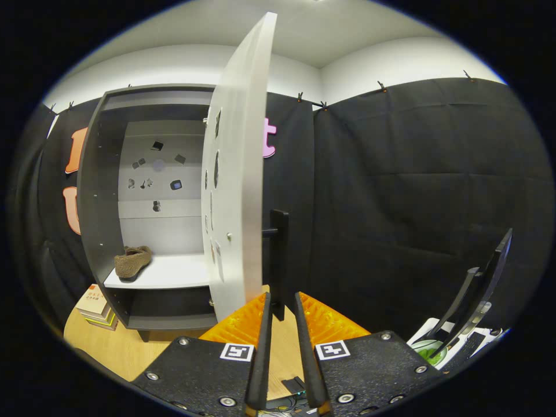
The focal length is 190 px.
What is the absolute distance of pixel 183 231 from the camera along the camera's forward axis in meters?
0.668

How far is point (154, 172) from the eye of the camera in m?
0.600

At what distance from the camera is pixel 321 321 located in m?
0.087

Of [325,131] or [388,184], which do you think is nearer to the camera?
[388,184]

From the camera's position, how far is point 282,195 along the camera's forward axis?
98.1cm

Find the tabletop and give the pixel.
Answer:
[134,348]

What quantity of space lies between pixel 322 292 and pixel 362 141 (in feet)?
3.246

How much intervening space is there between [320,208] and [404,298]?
2.308 feet

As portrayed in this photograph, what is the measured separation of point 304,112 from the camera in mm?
990

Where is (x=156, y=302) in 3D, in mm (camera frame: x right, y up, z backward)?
(-444, -381, -500)

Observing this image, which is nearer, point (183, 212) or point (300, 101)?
point (183, 212)

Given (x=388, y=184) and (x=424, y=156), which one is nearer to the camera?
(x=424, y=156)

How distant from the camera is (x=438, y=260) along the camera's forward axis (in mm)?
518

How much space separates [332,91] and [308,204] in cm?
94.2

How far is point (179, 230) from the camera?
25.90 inches

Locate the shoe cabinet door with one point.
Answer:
[240,174]

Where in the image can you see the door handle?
[278, 260]

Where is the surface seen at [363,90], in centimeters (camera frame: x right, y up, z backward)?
(51.8, 83.8, -85.9)

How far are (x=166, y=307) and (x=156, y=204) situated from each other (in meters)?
0.431

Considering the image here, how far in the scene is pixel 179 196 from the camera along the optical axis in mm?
655
